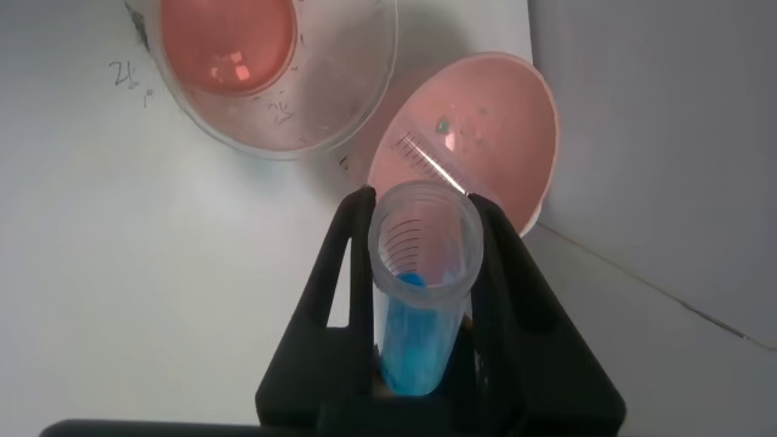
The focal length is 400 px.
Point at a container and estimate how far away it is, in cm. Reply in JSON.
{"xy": [276, 66], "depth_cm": 22.2}
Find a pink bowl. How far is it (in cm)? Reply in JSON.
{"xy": [483, 107], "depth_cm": 28.4}
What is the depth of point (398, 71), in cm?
26.5
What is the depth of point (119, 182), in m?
0.209
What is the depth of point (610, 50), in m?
0.267
